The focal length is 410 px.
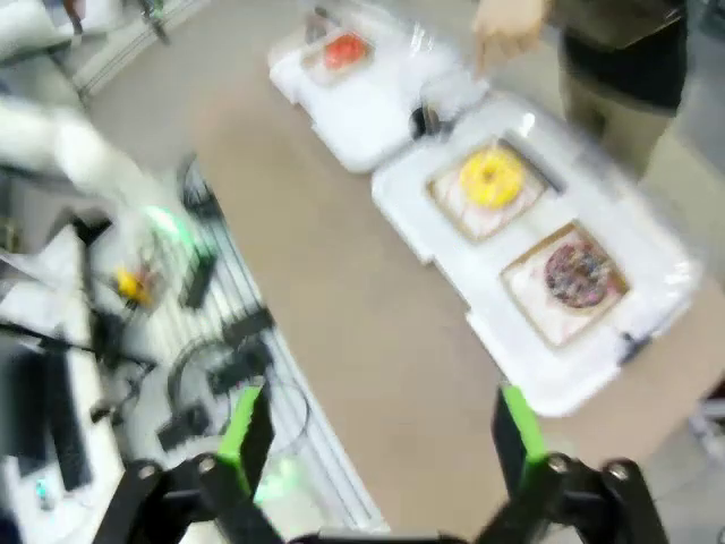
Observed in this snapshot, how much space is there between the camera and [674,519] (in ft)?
2.440

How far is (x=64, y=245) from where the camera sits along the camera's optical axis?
1.024 m

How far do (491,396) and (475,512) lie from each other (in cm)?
16.0

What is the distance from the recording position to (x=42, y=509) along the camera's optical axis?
71.0 cm

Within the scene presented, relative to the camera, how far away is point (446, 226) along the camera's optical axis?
0.603 m

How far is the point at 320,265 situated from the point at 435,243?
0.185 metres

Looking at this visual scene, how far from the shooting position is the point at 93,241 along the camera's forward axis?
1.192 meters

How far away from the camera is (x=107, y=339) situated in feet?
2.918

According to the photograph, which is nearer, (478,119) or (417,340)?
(417,340)

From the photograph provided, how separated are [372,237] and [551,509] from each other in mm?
577

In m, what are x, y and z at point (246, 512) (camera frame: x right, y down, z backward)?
(-0.025, 0.050, -0.077)

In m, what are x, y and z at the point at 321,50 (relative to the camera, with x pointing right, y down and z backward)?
(-0.095, -0.521, -0.824)

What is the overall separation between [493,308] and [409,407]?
17.5cm

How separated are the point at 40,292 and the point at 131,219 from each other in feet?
1.644

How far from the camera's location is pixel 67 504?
0.704 meters

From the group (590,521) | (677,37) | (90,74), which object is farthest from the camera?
(90,74)

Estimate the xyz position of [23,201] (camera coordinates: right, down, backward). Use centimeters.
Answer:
(-318.7, -75.2, -284.8)

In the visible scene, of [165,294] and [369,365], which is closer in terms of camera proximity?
[369,365]

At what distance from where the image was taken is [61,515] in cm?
69.8

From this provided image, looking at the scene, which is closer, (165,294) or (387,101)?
(387,101)

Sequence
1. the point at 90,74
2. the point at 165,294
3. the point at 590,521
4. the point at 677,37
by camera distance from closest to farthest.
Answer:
the point at 590,521, the point at 677,37, the point at 165,294, the point at 90,74

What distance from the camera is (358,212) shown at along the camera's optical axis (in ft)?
2.169

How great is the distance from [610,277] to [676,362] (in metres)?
0.163
